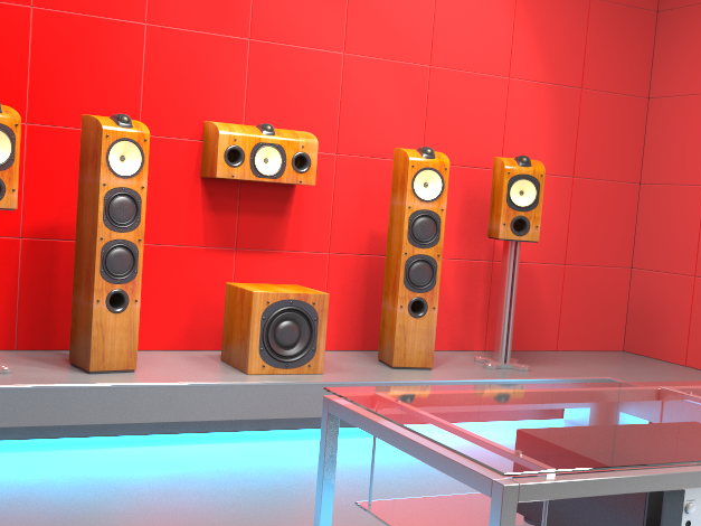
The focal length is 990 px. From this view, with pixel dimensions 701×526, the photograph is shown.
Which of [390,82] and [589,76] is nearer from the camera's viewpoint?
[390,82]

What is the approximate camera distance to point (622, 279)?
5.90 m

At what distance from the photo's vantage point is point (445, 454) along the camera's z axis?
140cm

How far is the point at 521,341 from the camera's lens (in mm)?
5611

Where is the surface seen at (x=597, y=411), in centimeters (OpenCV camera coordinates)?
(43, 26, 173)

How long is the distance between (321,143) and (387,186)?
1.42 ft

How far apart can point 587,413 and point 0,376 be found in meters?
2.73

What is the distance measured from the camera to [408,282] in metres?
4.65

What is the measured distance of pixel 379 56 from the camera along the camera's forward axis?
5.05m

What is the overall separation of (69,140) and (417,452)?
11.0 feet

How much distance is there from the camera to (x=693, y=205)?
551 centimetres

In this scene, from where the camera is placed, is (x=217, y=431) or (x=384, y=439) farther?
(x=217, y=431)

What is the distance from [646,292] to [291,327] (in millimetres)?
2495

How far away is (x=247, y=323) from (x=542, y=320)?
209 cm

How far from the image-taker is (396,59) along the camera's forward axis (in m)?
5.10

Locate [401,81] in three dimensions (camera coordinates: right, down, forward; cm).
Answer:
(26, -93, 512)

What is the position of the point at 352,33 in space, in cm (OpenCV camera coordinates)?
(1, -115, 497)

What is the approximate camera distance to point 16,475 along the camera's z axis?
3.38 m

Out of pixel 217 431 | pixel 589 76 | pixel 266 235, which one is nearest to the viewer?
pixel 217 431

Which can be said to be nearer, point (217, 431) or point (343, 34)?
point (217, 431)

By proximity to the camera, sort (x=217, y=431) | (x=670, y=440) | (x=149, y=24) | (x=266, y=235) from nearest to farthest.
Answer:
(x=670, y=440), (x=217, y=431), (x=149, y=24), (x=266, y=235)

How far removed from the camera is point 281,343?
4.28 m

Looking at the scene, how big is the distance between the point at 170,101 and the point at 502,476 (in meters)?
3.63
